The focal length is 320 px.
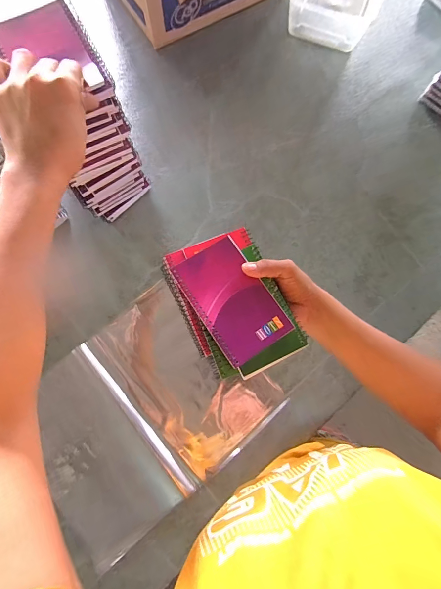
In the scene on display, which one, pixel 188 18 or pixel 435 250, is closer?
pixel 435 250

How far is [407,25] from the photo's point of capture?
63.7 cm

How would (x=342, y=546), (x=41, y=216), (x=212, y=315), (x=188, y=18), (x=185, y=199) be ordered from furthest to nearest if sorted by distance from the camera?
(x=188, y=18)
(x=185, y=199)
(x=212, y=315)
(x=41, y=216)
(x=342, y=546)

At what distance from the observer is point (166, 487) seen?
0.45m

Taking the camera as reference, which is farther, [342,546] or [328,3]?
[328,3]

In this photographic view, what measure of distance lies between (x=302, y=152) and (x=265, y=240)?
0.570 ft

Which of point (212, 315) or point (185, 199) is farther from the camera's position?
point (185, 199)

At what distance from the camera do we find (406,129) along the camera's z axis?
57.2cm

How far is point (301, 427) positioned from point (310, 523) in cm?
24.1

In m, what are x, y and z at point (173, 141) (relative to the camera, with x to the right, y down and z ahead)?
(-0.081, -0.261, 0.555)

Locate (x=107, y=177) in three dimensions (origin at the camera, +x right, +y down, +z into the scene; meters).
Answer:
(-0.161, -0.166, 0.461)

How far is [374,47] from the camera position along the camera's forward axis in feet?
2.07

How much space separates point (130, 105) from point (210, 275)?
0.42 meters

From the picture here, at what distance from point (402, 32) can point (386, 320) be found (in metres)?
0.58

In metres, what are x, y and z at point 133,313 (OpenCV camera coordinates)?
(-0.135, 0.029, 0.501)

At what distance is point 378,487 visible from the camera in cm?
25.1

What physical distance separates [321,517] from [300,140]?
54.0 centimetres

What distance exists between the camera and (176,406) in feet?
1.58

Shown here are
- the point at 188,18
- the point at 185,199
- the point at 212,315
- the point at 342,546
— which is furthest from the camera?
the point at 188,18

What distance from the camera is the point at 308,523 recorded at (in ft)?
0.80

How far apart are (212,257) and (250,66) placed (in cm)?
44.1

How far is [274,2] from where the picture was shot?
63.6cm

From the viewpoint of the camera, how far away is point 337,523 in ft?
0.78
